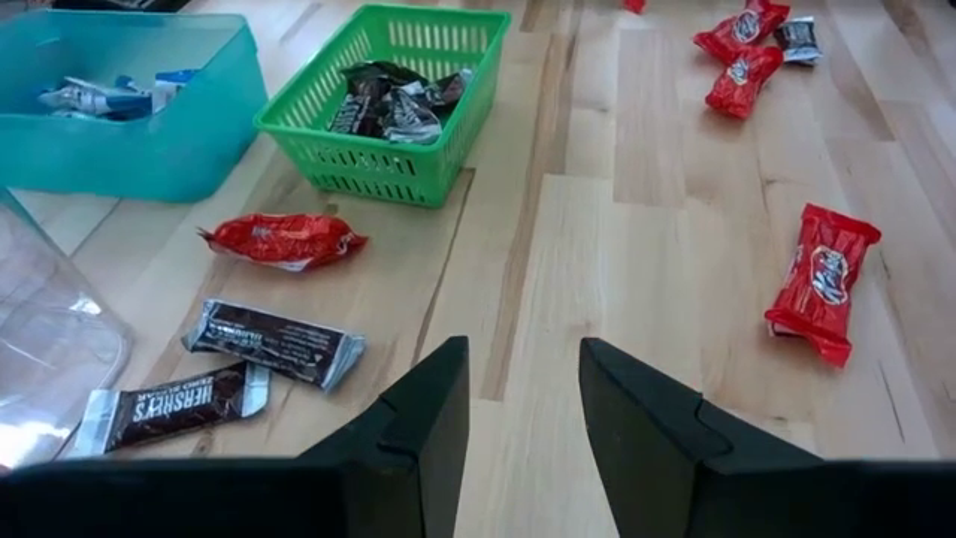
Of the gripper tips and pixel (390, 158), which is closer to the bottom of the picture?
The gripper tips
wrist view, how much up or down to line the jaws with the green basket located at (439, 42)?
93 millimeters up
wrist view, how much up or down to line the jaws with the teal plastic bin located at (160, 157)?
23 millimeters up
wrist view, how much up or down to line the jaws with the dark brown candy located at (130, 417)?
79 millimeters down
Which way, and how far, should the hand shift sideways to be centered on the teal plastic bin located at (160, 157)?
198 millimeters left
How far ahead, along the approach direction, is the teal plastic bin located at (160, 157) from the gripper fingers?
Approximately 188 millimeters
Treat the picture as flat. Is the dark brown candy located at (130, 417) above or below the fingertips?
Below
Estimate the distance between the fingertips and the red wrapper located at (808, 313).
Approximately 181 millimeters
